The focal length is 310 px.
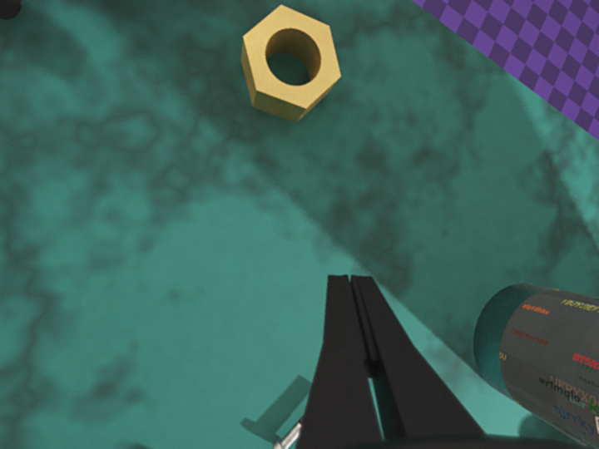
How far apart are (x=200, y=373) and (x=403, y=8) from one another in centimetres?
17.7

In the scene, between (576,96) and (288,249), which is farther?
(576,96)

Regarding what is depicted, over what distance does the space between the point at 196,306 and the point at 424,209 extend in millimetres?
107

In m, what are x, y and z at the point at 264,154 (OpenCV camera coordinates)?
(-0.014, -0.028, 0.127)

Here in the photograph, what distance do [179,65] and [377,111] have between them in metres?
0.083

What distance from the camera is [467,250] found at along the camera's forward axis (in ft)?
0.489

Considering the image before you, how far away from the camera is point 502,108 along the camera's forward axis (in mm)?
153

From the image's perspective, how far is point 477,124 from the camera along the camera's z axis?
0.150m

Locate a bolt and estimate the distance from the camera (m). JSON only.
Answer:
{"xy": [288, 436], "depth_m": 0.125}

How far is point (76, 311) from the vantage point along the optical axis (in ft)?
0.369

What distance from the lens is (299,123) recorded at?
13.0cm

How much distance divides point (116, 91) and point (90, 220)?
1.89 inches

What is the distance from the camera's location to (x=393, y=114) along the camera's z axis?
14.0 cm

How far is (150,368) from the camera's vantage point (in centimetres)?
11.8

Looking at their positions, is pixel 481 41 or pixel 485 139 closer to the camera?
pixel 485 139

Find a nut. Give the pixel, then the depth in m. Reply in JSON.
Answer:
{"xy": [294, 42], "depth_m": 0.121}

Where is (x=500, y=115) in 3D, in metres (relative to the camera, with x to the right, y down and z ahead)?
(0.098, -0.053, 0.153)

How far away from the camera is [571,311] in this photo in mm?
120

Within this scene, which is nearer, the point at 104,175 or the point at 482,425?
the point at 104,175
